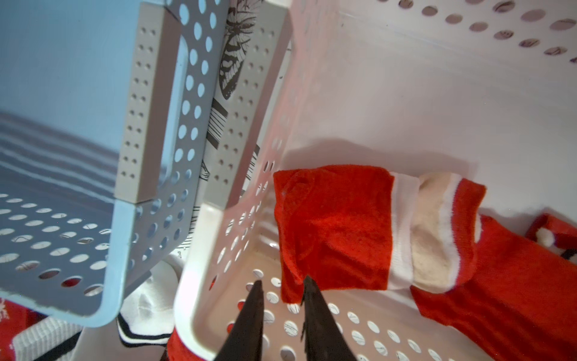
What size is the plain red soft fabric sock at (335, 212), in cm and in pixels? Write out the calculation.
Actual size ~ 7.9 cm
Edge pixels: (331, 165), (342, 288)
Size in the image = sqrt((342 - 331)**2 + (288 - 165)**2) = 123 px
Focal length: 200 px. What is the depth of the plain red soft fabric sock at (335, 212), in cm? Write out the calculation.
Distance = focal length * actual size / size in the image = 200 * 7.9 / 123 = 12.8 cm
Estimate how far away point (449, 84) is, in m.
0.143
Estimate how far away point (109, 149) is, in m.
0.179
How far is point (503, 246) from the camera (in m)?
0.136
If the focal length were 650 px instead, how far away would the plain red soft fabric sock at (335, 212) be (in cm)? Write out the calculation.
Distance = focal length * actual size / size in the image = 650 * 7.9 / 123 = 41.7 cm
